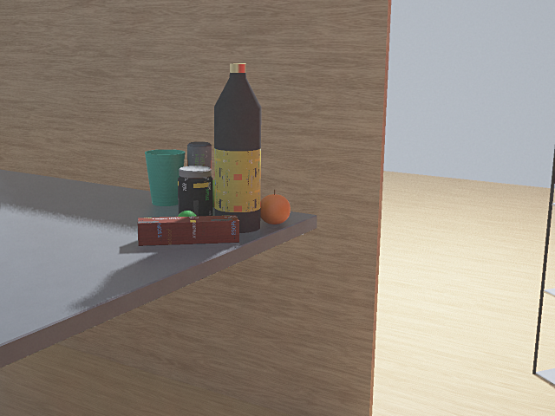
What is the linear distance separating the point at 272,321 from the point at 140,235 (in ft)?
2.715

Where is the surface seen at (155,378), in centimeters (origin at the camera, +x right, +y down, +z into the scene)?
(-37.8, 52.8, 225.0)

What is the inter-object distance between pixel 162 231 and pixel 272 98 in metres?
0.720

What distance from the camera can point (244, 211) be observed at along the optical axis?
4.443 ft

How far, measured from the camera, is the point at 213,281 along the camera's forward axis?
2.091m

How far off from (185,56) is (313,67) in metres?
0.400

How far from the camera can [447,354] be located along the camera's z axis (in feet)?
8.045

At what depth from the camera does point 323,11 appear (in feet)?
5.785

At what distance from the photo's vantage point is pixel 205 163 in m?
1.576

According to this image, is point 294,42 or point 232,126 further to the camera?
point 294,42

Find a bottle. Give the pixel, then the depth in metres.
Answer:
(238, 151), 1.327 metres

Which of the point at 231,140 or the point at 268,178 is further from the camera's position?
the point at 268,178

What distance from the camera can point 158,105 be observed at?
6.815 ft

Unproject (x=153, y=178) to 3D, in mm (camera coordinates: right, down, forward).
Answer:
(-266, -63, 1564)

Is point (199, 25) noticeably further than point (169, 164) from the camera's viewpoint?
Yes

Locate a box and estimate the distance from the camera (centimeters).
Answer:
(187, 230), 127.5 centimeters

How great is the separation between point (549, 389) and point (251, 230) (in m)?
1.321

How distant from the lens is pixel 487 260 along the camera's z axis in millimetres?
3549

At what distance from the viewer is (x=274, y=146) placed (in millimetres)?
1905
